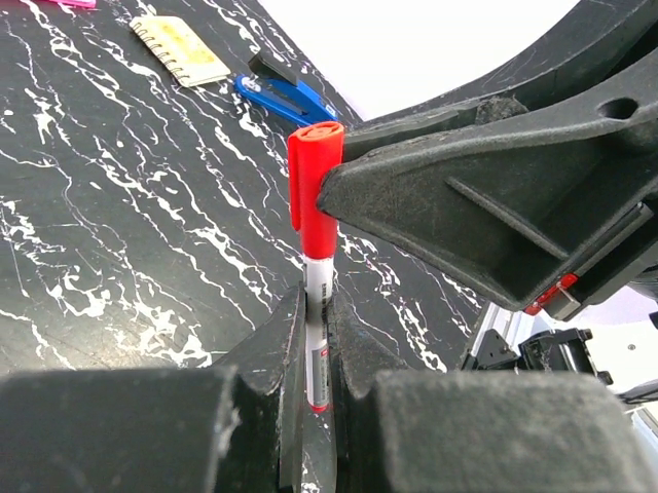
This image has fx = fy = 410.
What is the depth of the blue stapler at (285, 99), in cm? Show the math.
Physical size ≈ 5.5 cm
Endpoints: (275, 113), (300, 80)
Size in the image = √((300 − 275)² + (113 − 80)²) = 41 px
Distance from the camera = focal length × physical size ÷ size in the image = 410 × 5.5 ÷ 41 = 55.0 cm
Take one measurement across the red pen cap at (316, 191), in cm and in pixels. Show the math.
Physical size ≈ 4.0 cm
Endpoints: (316, 124), (316, 259)
Size in the image = 259 − 124 = 135 px
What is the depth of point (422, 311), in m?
0.535
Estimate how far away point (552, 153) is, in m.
0.114
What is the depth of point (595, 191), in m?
0.121
